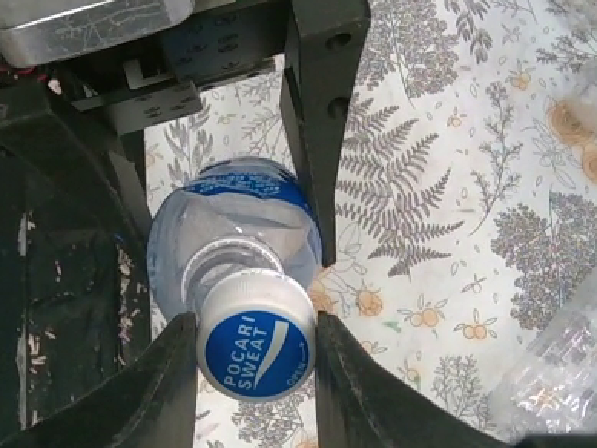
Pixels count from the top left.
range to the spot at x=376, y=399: 9.0 centimeters
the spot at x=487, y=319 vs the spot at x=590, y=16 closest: the spot at x=487, y=319
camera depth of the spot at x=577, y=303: 43.9 centimeters
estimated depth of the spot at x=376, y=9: 50.7 centimeters
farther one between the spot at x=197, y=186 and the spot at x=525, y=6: the spot at x=525, y=6
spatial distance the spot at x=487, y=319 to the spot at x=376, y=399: 36.8 centimeters
